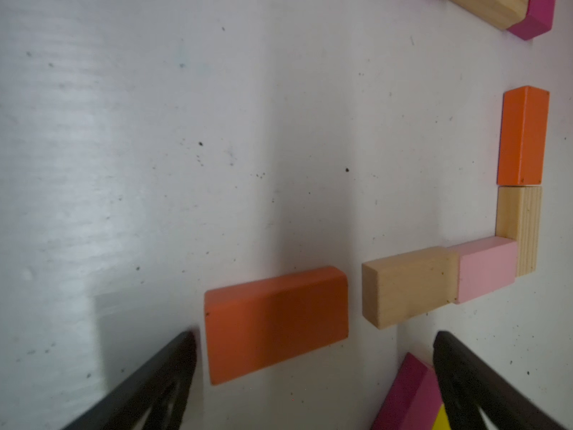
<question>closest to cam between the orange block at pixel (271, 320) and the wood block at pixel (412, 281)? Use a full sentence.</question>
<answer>Weighing the orange block at pixel (271, 320) against the wood block at pixel (412, 281) for camera distance, the nearer is the orange block.</answer>
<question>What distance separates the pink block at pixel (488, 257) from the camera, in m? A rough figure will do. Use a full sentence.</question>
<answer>The range from the camera to the pink block at pixel (488, 257) is 0.16 m.</answer>
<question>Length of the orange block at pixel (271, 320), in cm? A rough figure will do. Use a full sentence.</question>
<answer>In real life, the orange block at pixel (271, 320) is about 6 cm long.</answer>
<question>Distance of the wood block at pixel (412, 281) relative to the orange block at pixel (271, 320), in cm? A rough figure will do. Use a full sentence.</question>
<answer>The orange block at pixel (271, 320) and the wood block at pixel (412, 281) sit about 8 cm from each other.</answer>
